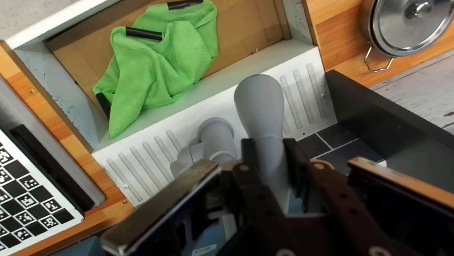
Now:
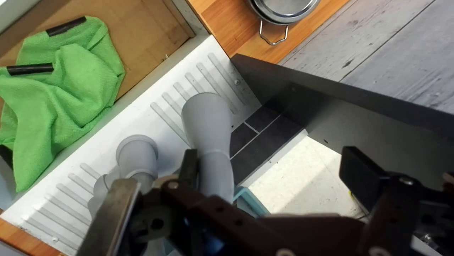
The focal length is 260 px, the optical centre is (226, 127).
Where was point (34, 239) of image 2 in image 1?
[111, 181]
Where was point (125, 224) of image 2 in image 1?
on the gripper
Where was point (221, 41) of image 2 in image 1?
[323, 54]
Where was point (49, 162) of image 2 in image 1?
[135, 119]
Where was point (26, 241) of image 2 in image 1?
[104, 181]
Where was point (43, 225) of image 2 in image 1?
[121, 171]
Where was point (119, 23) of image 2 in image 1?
[227, 11]
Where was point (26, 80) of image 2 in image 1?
[139, 43]
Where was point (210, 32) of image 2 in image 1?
[315, 44]
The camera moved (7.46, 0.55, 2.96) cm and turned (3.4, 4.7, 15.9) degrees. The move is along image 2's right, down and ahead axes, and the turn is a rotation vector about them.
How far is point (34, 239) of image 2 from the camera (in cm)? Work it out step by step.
Same point in image 1: (111, 181)
Lens distortion: small
With the camera's turn undone = (111, 181) rotated by (-3.4, -4.7, -15.9) degrees = (105, 234)
Shift in x = 105 - 34 = 71 px
Pixels from centre = 105 - 226 = -121 px
Depth = (focal length · move right - pixels from centre · move ahead) / shift = (260 · 7.46 - (-121) · 2.96) / 71 = (1939.6 - (-358.16)) / 71 = 2297.76 / 71 = 32.4 cm
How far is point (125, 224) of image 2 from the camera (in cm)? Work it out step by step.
Same point in image 1: it moves with the camera, so can't triangulate
Depth by eye ≈ 8.9 cm
